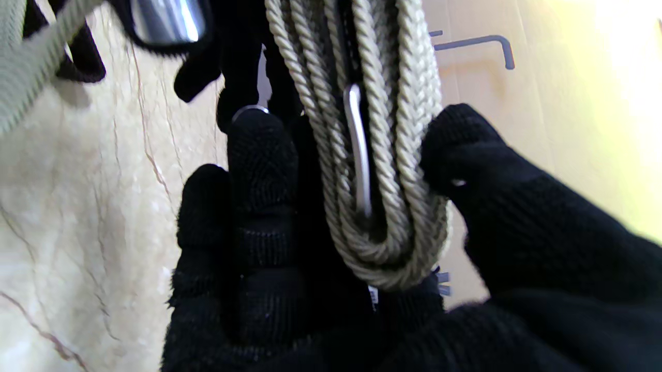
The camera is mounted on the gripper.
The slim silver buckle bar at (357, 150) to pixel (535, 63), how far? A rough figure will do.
44 centimeters
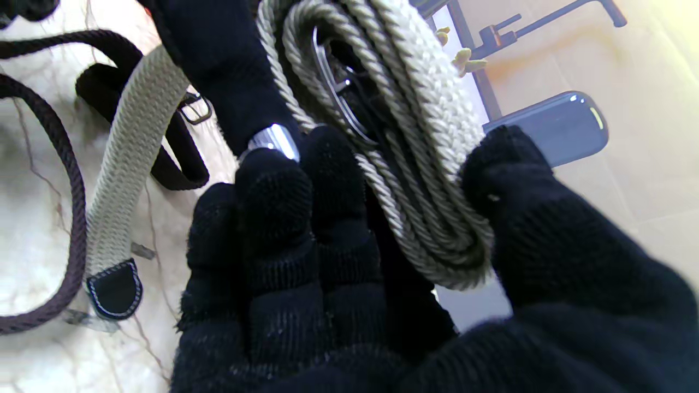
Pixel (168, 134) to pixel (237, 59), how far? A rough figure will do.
18 centimeters
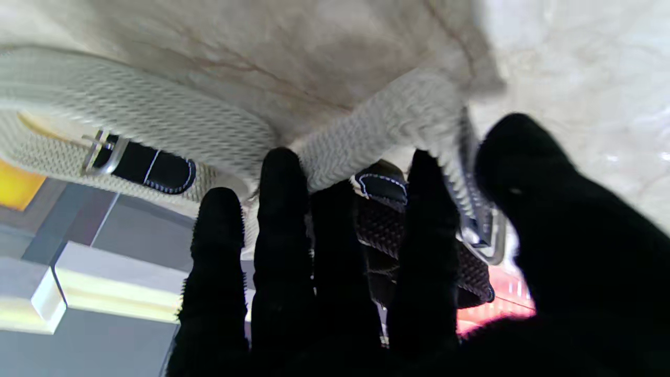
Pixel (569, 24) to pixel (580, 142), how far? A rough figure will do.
6 centimeters
